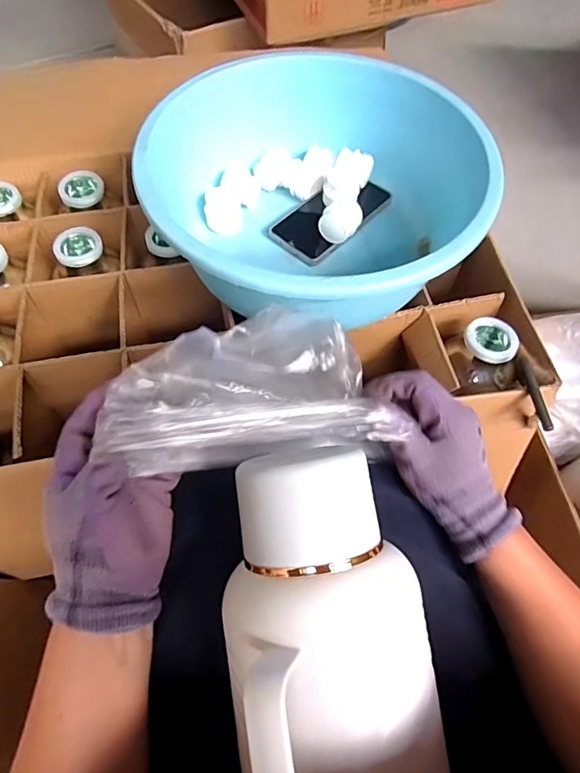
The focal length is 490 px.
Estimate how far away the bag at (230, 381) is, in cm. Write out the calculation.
Edges: (90, 454), (412, 426)
Actual size ≈ 23.3 cm
Size in pixels = √((412 - 90)² + (454 - 426)²) = 323 px
Distance from the camera = focal length · actual size / size in pixels = 490 · 23.3 / 323 = 35.3 cm
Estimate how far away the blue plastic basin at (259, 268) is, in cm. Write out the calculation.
Edges: (132, 185), (503, 185)
Actual size ≈ 41.1 cm
Size in pixels = 503 - 132 = 371 px
Distance from the camera = focal length · actual size / size in pixels = 490 · 41.1 / 371 = 54.3 cm
